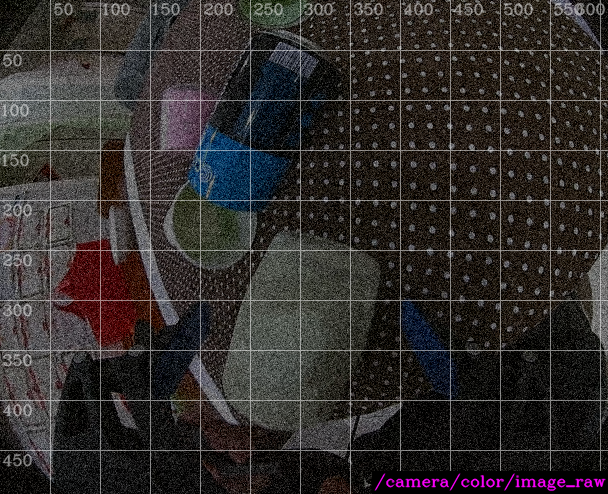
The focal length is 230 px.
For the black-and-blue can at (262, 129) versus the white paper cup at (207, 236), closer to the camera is the black-and-blue can.
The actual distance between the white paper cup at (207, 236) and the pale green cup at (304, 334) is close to eleven centimetres.
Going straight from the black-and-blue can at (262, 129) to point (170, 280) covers thirty-two centimetres.
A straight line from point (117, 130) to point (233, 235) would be two hundred thirty-nine centimetres long.
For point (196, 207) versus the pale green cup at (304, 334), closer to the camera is the pale green cup at (304, 334).
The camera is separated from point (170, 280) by thirty-four centimetres.
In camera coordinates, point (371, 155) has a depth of thirteen centimetres.
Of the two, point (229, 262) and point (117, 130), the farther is point (117, 130).
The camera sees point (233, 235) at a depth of nineteen centimetres.
